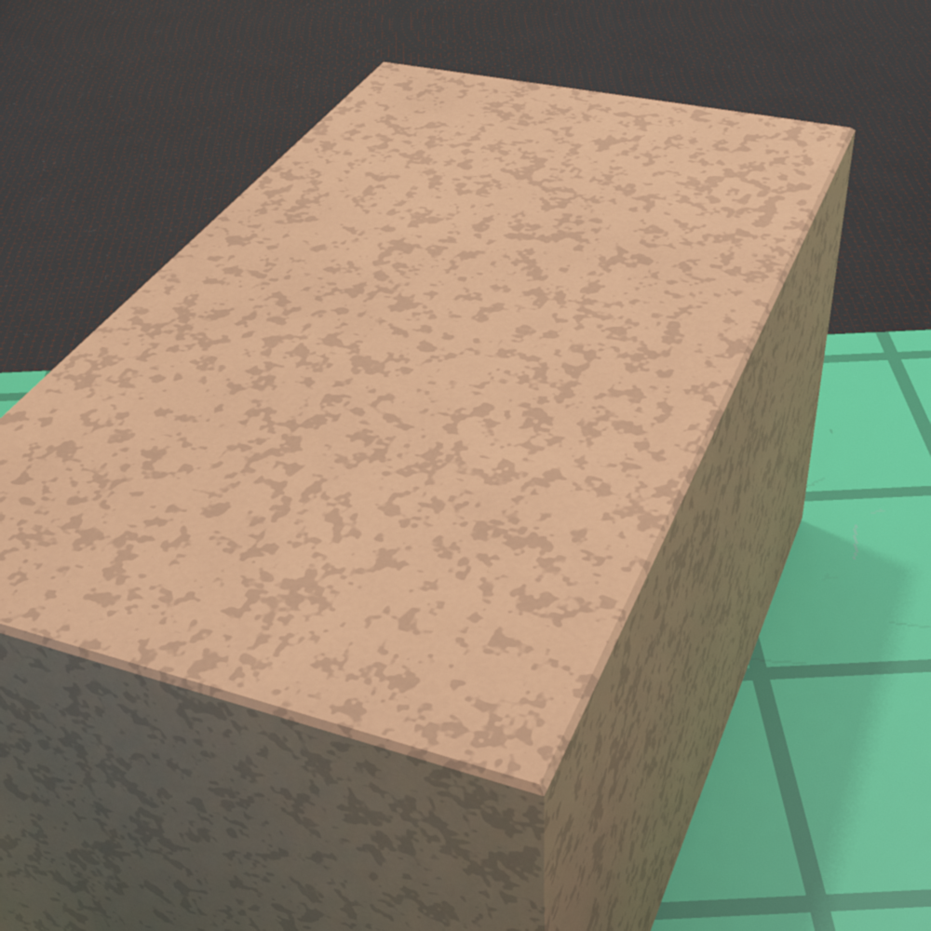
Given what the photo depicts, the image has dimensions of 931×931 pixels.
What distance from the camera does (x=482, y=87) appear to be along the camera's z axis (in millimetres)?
313

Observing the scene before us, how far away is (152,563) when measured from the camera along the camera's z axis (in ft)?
0.655

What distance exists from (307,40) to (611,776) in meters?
2.223

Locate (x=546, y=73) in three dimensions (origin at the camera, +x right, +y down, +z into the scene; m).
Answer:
(0.116, -0.564, 2.178)

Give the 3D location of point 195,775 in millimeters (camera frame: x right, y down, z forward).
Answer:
(-34, 40, 193)

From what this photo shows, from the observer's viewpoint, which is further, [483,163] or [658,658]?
[483,163]

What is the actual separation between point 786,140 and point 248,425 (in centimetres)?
12.7

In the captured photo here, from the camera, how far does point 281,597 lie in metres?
0.194

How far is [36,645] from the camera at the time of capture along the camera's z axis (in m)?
0.190

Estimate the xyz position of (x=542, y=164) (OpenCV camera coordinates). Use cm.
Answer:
(1.4, -5.7, 28.5)

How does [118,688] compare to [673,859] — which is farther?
[673,859]

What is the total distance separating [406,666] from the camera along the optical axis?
0.602 ft

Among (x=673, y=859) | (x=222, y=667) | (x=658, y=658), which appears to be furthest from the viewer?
(x=673, y=859)

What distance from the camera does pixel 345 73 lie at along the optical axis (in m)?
2.202

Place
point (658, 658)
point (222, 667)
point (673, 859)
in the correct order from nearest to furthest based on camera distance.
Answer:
point (222, 667)
point (658, 658)
point (673, 859)

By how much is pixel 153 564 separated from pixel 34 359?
1.507 meters

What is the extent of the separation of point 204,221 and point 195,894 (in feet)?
5.644

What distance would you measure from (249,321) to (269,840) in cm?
8.8

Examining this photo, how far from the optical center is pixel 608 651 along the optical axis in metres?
0.185

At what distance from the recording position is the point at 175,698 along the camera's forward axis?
0.185 metres

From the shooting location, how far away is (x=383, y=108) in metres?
0.306

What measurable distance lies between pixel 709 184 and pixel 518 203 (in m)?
0.035

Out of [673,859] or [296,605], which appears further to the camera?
[673,859]
